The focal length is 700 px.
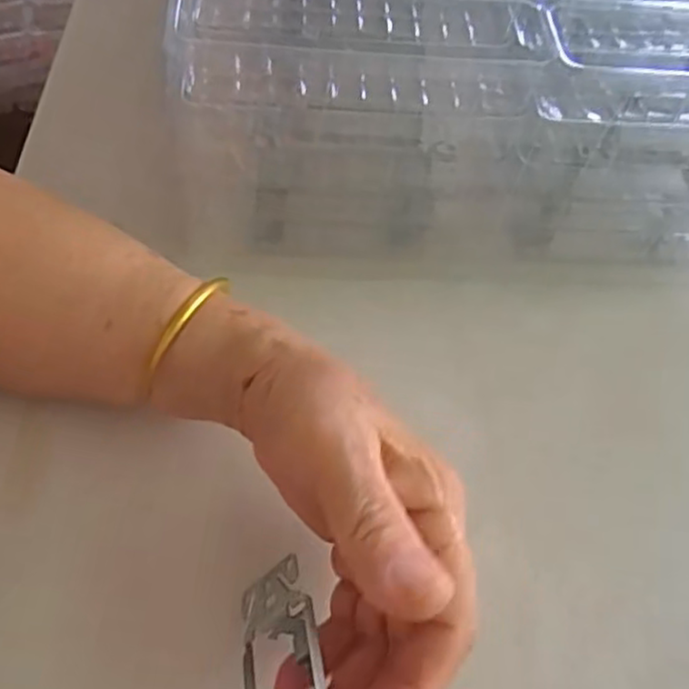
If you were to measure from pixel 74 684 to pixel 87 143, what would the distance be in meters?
0.342

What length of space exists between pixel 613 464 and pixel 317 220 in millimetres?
201

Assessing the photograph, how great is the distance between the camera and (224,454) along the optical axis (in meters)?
0.351

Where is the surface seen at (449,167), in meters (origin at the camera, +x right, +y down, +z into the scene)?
(0.053, -0.090, 0.347)

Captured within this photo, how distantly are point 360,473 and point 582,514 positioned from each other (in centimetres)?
17.2

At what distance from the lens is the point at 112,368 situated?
319mm

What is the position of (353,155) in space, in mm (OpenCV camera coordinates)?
(4, -95, 340)

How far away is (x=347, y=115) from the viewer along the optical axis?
31.1 centimetres

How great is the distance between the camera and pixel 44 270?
31.4 centimetres

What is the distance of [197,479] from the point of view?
0.349 m

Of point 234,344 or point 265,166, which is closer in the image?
point 234,344

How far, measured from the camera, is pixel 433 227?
1.263 ft

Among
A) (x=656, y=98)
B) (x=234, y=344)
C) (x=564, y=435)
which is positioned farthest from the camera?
(x=564, y=435)

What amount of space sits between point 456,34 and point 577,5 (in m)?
0.067

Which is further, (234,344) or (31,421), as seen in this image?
(31,421)

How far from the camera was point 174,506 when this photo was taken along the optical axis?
1.132ft

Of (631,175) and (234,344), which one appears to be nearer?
(234,344)

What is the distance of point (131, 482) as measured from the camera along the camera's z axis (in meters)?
0.347

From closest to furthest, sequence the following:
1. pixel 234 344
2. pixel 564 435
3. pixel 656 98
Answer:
pixel 234 344 → pixel 656 98 → pixel 564 435

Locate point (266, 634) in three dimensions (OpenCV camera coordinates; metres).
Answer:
(-0.030, 0.110, 0.282)

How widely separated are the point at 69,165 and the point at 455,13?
28.4 cm

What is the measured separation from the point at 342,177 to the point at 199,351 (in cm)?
11.8

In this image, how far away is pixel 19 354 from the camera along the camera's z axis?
0.326 m
